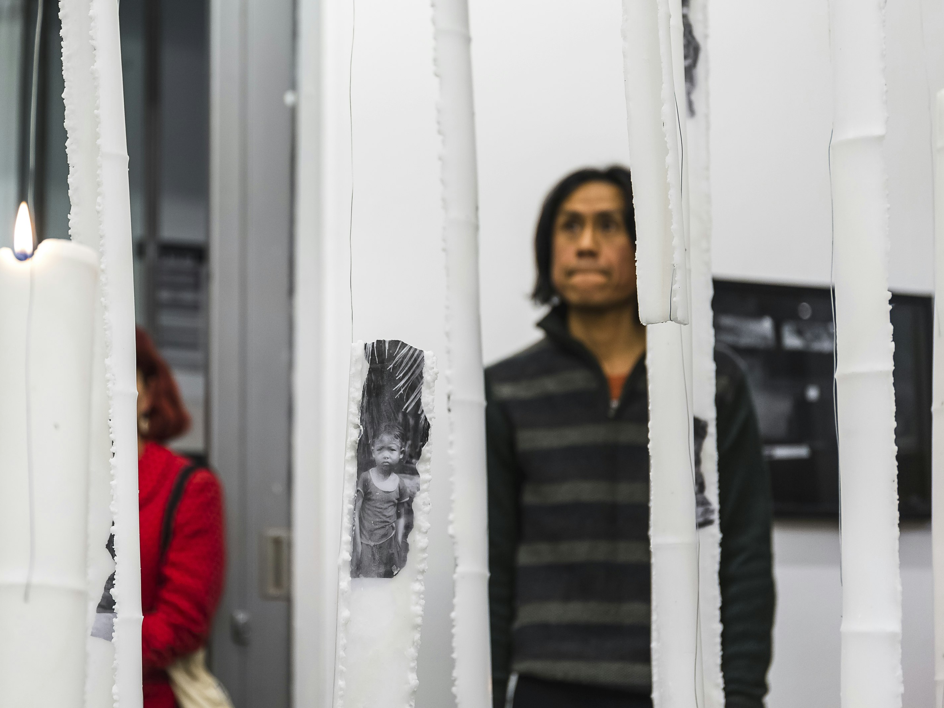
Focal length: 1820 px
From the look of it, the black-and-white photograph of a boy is 115 cm from the camera.
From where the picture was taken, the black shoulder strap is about 257 cm away.
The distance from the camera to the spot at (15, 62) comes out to 358 cm.
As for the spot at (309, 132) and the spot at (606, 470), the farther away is the spot at (309, 132).
